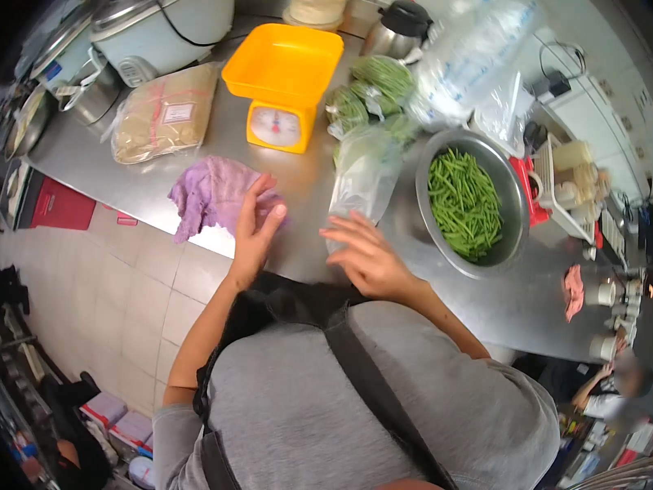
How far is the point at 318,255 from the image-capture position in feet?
1.497

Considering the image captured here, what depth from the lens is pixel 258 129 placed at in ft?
1.368

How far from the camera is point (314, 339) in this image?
23.2 cm

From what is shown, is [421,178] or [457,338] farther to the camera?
[421,178]

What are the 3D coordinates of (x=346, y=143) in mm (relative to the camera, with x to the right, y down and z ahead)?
(30, -157, 365)

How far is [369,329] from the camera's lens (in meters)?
0.232

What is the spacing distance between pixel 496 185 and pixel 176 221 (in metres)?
0.694

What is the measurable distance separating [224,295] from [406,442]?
295mm

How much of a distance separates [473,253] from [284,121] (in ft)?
1.470

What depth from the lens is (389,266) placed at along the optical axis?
0.316 m

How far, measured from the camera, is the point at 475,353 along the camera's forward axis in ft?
1.036

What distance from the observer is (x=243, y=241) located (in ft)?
1.116

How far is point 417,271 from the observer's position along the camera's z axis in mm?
488

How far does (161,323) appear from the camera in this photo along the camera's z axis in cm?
110.3

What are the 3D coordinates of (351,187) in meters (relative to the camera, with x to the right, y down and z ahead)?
(0.036, -0.085, 0.368)

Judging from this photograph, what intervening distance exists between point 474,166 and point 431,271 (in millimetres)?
251

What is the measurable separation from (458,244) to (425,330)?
0.287m

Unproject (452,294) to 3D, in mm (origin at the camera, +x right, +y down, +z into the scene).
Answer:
(272, 107, 488)

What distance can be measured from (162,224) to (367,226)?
1.312ft
